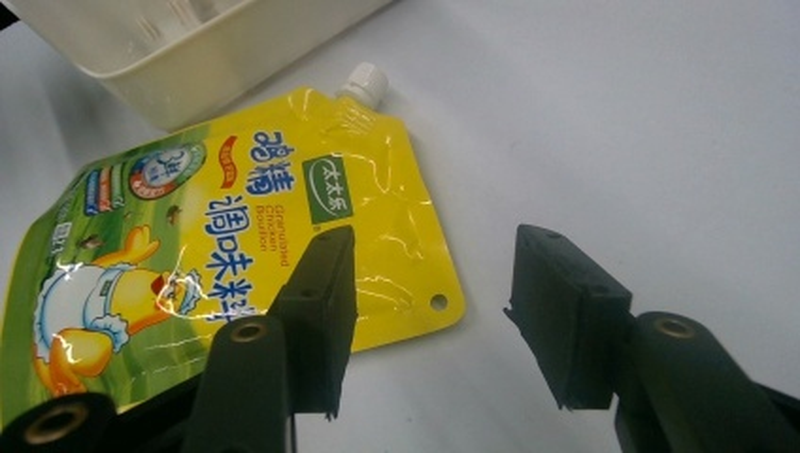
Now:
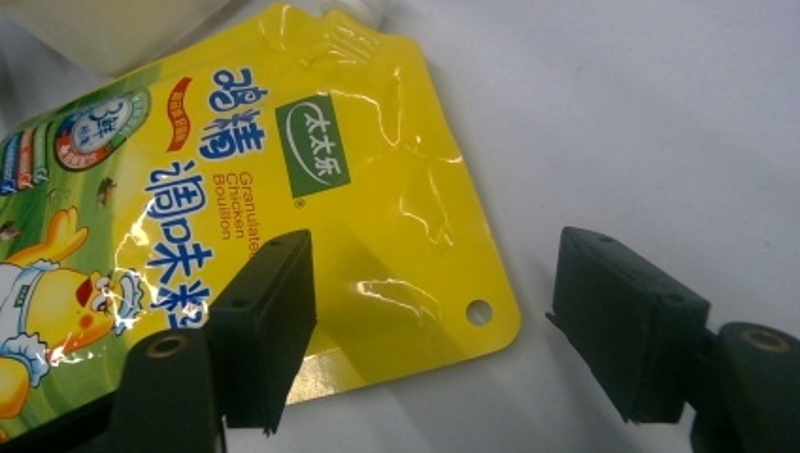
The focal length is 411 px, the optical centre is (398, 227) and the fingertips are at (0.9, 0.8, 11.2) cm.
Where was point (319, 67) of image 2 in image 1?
[333, 134]
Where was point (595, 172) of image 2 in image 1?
[518, 214]
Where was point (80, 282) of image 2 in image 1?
[154, 278]
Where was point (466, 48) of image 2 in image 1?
[437, 126]
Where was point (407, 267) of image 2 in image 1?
[391, 272]
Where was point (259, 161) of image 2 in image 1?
[289, 198]
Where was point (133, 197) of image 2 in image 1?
[195, 219]
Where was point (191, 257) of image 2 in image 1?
[237, 262]
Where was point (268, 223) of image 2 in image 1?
[294, 241]
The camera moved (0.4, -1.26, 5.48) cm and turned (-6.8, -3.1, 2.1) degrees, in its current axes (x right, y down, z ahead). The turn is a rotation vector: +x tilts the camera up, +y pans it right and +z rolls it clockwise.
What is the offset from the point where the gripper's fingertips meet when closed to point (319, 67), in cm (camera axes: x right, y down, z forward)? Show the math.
Match in image 1: (333, 134)
Lens distortion: small
Without the rotation = (333, 134) rotated by (6.8, 3.1, -2.1) degrees = (349, 84)
Parallax in x = 349 - 319 = 30 px
Pixels from centre = 349 - 398 = -49 px
Depth = (focal length * move right - pixels from centre * move ahead) / parallax = (411 * 0.4 - (-49) * 5.48) / 30 = (164.4 - (-268.52)) / 30 = 432.92 / 30 = 14.4 cm
Right of the camera = (x - centre x) * depth / focal length = (319 - 398) * 14.4 / 411 = -2.8 cm
Down from the camera = (y - centre y) * depth / focal length = (67 - 227) * 14.4 / 411 = -5.6 cm
Offset = (right, down, depth) - fingertips = (-2.8, -5.6, 14.4) - (0.9, 0.8, 11.2) = (-3.7, -6.4, 3.2) cm
Would closing now pinch that exact spot? no
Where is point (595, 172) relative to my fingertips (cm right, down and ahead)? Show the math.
Match in image 1: (518, 214)
Lens distortion: small
Without the rotation = (518, 214) rotated by (6.8, 3.1, -2.1) degrees = (543, 159)
Parallax in x = 543 - 595 = -52 px
Pixels from centre = 543 - 398 = 145 px
Depth = (focal length * move right - pixels from centre * move ahead) / parallax = (411 * 0.4 - 145 * 5.48) / (-52) = (164.4 - 794.6) / (-52) = -630.2 / (-52) = 12.1 cm
Right of the camera = (x - centre x) * depth / focal length = (595 - 398) * 12.1 / 411 = 5.8 cm
Down from the camera = (y - centre y) * depth / focal length = (172 - 227) * 12.1 / 411 = -1.6 cm
Offset = (right, down, depth) - fingertips = (5.8, -1.6, 12.1) - (0.9, 0.8, 11.2) = (4.9, -2.4, 0.9) cm
Would closing now pinch that exact spot? no
